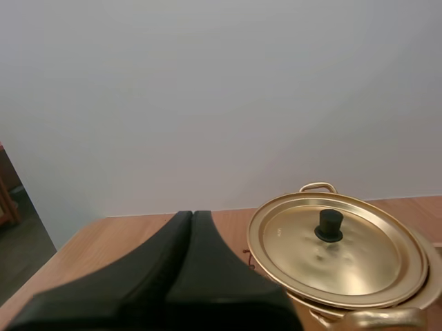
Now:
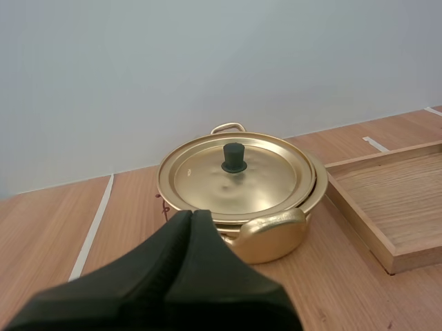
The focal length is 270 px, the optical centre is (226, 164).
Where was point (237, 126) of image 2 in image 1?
[328, 186]
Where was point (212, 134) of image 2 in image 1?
[303, 191]
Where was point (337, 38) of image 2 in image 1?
out of view
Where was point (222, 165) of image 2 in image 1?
[315, 230]
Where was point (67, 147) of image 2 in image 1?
[158, 180]
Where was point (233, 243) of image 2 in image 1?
[329, 326]
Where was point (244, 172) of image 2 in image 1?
[339, 243]
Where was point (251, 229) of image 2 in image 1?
[358, 323]
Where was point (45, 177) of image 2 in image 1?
[134, 203]
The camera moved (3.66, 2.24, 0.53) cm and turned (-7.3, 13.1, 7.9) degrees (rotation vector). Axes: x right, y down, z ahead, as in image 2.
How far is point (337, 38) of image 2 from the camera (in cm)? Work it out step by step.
Match in image 1: out of view, so can't triangulate
Estimated depth ≈ 43.3 cm
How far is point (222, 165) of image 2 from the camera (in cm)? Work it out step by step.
Match in image 1: (315, 230)
Lens distortion: small
Without the rotation = (315, 230) rotated by (7.3, -13.1, -7.9) degrees = (255, 184)
Parallax in x = 255 − 222 = 33 px
Pixels from centre = 255 − 226 = 29 px
Depth = (focal length × move right − pixels from centre × move ahead) / parallax = (270 × 3.66 − 29 × 0.53) / 33 = (988.2 − 15.37) / 33 = 972.83 / 33 = 29.5 cm
